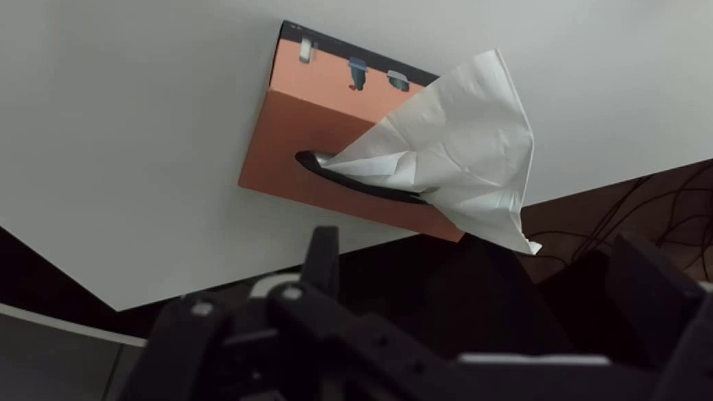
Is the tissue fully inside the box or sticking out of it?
Sticking out

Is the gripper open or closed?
The gripper is open.

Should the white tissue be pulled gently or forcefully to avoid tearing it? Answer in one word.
Gently

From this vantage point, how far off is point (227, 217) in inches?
26.9

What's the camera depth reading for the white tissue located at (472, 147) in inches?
15.4

